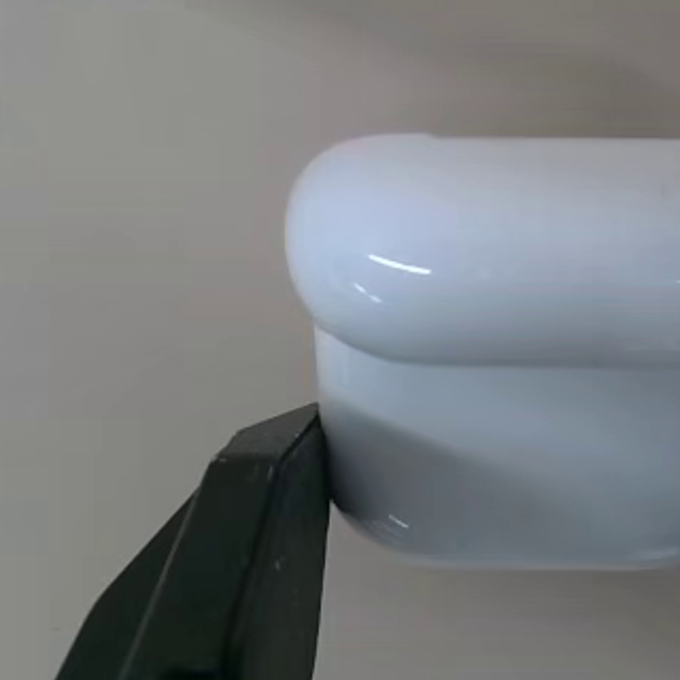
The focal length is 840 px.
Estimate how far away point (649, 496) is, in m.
0.088
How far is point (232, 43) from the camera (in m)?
0.108
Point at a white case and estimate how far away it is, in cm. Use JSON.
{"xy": [557, 343], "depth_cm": 7.6}
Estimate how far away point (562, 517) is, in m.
0.090
